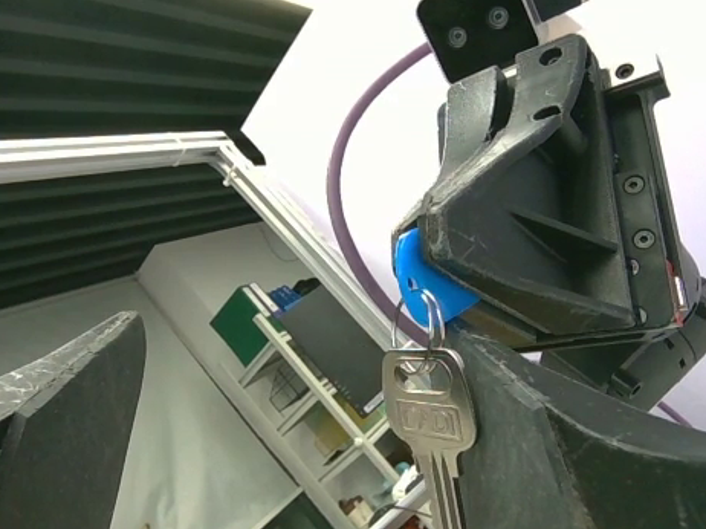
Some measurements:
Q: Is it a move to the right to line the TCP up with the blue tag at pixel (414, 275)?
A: Yes.
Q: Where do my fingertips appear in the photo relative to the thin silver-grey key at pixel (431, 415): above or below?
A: In the photo, the fingertips are above the thin silver-grey key at pixel (431, 415).
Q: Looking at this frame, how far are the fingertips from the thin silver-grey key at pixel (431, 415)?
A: My estimate: 1.6 inches.
